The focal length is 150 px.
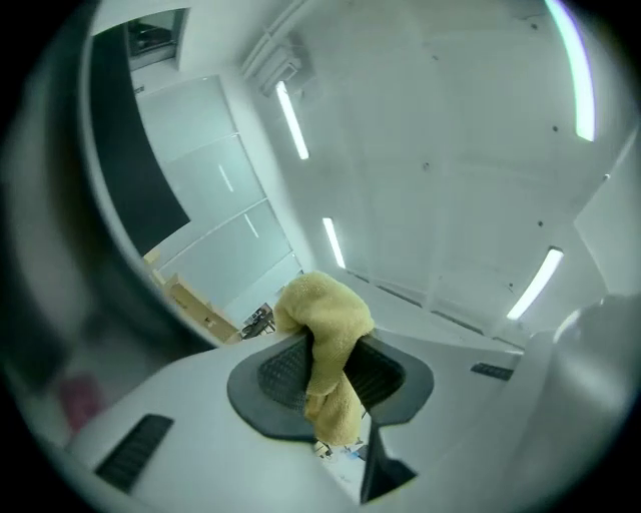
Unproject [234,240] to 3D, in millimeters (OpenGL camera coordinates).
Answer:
(-1440, 210, -2301)

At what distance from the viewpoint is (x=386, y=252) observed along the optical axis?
10.211 feet

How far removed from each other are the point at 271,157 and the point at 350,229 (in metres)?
2.239

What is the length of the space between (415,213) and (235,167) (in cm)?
295.2

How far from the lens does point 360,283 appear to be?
164.44 inches

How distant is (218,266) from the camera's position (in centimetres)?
218.9

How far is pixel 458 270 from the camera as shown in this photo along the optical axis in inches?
81.03

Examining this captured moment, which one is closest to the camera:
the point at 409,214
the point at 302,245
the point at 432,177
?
the point at 432,177

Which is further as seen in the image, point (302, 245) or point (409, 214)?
point (302, 245)

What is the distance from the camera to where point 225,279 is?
230.9cm

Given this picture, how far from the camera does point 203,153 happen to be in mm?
1628

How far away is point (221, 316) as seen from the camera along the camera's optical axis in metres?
1.953

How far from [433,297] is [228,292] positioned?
12.733 feet

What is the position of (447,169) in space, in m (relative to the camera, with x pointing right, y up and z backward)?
(1.597, 1.069, -1.449)

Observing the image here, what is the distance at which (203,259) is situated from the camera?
2003 mm

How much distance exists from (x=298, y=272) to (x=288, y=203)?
1.518 metres

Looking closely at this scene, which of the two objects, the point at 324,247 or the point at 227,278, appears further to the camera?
the point at 324,247

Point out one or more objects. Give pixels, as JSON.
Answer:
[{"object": "yellow cloth", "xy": [326, 324]}]
